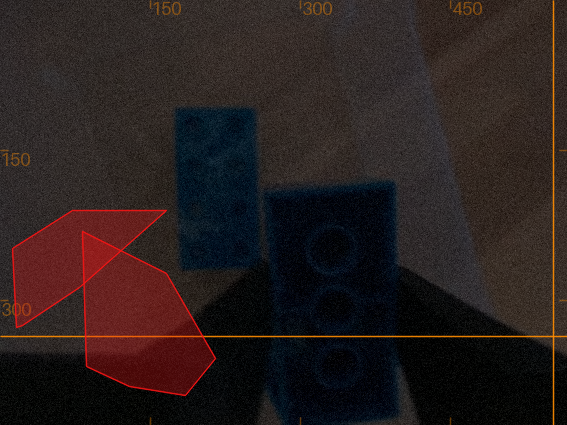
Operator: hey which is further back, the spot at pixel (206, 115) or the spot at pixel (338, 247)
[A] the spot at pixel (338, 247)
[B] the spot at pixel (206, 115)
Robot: B
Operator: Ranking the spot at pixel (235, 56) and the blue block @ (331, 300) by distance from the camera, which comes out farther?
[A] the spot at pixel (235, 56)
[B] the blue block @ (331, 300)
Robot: A
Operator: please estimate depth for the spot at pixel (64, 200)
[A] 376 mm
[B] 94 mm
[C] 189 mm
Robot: C
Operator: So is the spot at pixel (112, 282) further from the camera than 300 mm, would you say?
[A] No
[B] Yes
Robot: A
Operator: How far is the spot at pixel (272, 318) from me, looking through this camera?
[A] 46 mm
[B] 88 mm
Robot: B
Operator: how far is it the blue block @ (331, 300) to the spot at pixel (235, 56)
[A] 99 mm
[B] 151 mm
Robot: B
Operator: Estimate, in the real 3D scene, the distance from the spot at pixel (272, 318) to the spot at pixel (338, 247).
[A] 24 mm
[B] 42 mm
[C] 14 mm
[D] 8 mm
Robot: A
